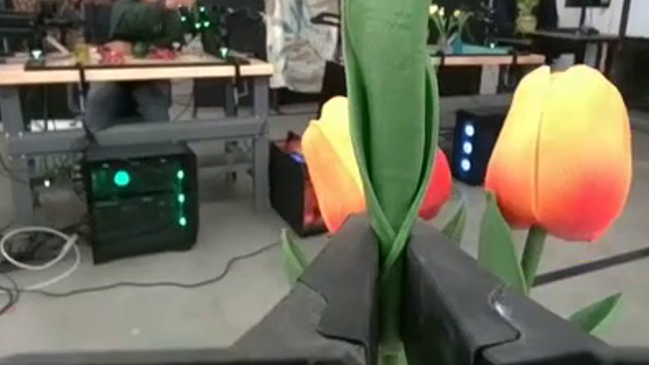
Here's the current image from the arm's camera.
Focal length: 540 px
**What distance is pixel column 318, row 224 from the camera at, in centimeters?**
274

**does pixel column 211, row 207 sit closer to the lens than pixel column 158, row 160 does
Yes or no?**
no

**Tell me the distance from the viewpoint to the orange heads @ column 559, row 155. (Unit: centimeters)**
12

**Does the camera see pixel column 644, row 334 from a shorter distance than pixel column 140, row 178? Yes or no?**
yes

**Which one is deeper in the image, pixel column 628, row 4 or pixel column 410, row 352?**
pixel column 628, row 4

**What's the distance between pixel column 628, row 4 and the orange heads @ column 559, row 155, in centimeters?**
420

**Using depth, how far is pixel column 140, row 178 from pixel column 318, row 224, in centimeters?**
89

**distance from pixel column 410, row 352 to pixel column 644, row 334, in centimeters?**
235

